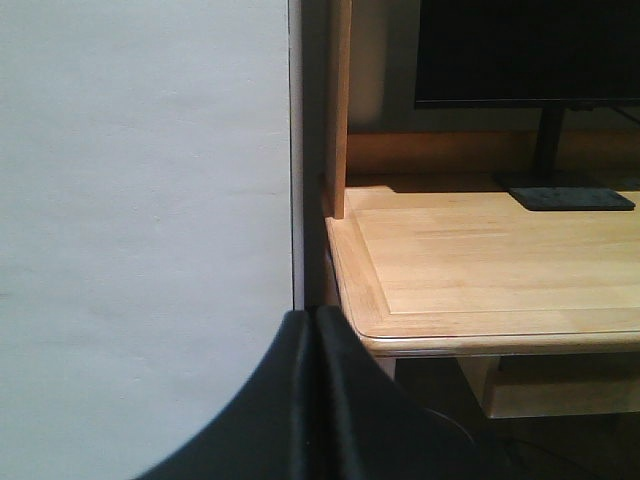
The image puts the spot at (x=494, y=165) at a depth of 96.6 cm.
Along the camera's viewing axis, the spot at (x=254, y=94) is 67.8 cm out.
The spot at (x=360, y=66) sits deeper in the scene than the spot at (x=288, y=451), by 87.9 cm.
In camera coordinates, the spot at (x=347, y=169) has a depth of 95.8 cm.
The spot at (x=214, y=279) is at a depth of 78.2 cm.
